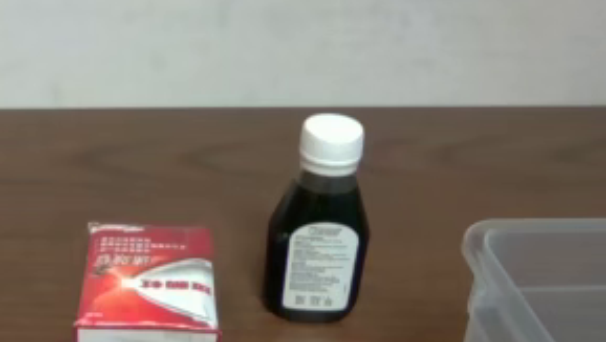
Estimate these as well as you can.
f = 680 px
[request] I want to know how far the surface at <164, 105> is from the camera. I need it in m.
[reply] 0.603 m
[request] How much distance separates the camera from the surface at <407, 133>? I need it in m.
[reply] 0.615 m
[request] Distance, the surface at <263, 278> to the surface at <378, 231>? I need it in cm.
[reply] 9.6 cm
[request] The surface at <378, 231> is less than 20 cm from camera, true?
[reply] nope
